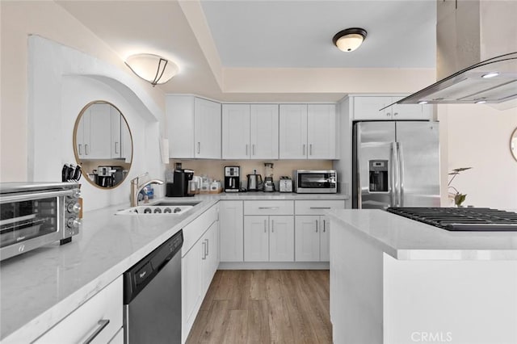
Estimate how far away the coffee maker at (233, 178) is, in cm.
373.0
